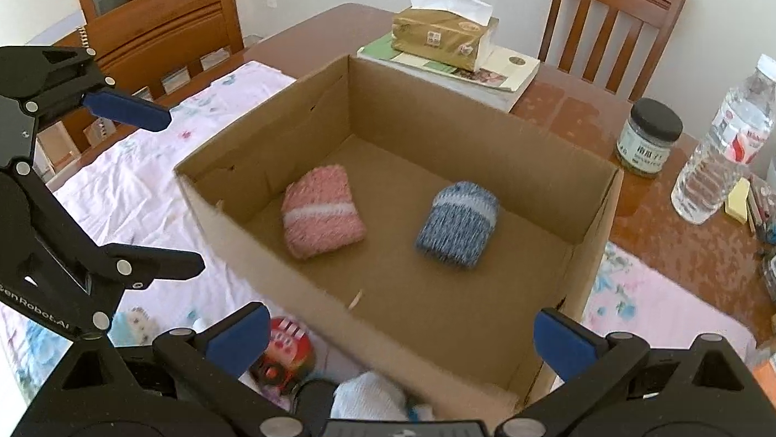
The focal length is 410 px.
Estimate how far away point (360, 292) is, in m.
0.336
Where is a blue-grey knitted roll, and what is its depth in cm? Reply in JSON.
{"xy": [462, 220], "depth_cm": 34.5}
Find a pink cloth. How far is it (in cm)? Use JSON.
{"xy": [321, 220], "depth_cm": 34.3}
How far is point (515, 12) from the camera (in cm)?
121.0
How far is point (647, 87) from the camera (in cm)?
107.7
